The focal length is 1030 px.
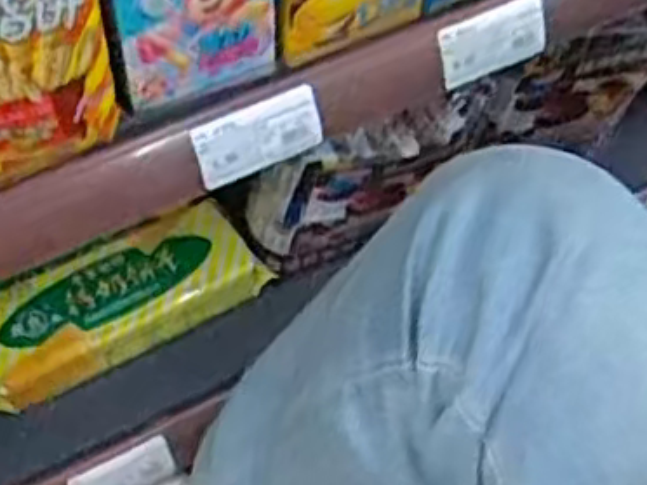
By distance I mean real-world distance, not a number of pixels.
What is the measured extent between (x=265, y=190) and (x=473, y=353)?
38.2cm

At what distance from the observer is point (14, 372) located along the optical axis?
763 millimetres

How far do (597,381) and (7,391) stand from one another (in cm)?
49.3

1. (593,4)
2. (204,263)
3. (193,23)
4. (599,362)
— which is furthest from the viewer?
(204,263)

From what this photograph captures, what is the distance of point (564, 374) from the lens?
42.1 centimetres

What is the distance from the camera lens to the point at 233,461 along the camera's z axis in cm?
72.6

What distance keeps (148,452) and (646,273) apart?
46.6cm

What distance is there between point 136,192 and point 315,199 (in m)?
0.314

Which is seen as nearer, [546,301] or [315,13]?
[546,301]

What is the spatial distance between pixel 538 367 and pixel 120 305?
44.3 cm

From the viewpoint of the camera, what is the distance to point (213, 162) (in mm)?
604

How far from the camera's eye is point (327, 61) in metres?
0.627

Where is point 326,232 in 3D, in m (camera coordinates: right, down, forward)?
(0.002, -0.008, 0.828)

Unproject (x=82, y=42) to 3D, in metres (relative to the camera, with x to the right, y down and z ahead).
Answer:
(-0.116, -0.096, 0.508)

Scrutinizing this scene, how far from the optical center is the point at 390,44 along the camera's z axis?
0.646 metres

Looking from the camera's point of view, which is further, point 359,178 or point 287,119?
point 359,178

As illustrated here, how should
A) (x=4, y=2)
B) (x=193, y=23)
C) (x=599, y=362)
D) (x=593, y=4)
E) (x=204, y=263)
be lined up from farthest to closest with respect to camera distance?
(x=204, y=263) > (x=593, y=4) > (x=193, y=23) > (x=4, y=2) > (x=599, y=362)

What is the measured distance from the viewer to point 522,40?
67.5 centimetres

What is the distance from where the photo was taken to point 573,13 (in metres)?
0.703

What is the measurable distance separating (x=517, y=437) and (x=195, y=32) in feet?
0.900

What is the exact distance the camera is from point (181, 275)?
0.819m

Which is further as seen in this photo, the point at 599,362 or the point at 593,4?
the point at 593,4

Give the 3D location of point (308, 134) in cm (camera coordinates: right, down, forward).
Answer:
(-0.9, -6.4, 62.5)
